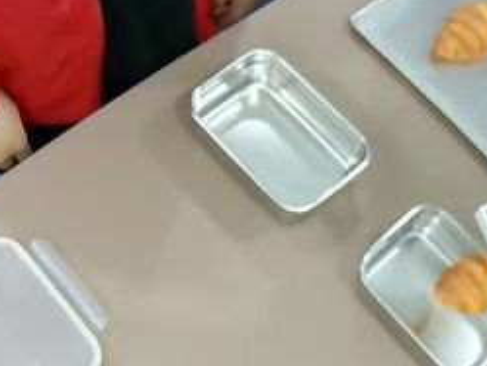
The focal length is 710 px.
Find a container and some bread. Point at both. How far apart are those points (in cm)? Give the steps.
Container: at (272, 128), depth ≈ 79.8 cm
Bread: at (472, 34), depth ≈ 82.5 cm
Difference in the image plane ≈ 29.4 cm
Depth difference = 82.5 - 79.8 = 2.7 cm
Straight-line distance = √(difference in the image plane² + depth difference²) = √(29.4² + 2.7²) = 29.5 cm
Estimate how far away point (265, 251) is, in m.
0.752
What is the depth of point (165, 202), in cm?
76.0
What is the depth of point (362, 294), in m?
0.744
